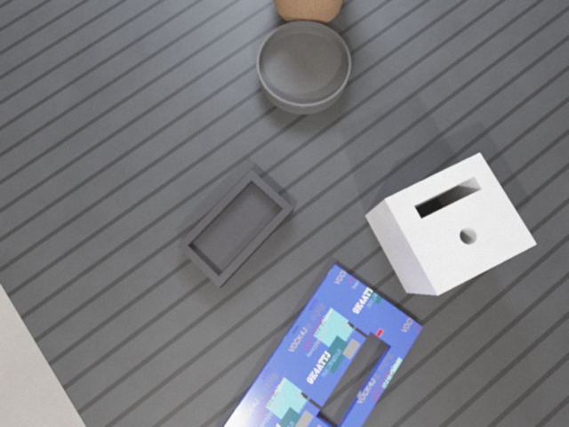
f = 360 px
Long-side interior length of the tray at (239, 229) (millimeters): 87
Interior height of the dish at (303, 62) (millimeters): 15
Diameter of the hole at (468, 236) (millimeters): 14
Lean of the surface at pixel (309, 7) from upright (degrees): 2
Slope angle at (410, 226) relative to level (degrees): 0
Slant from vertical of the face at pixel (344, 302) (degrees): 90
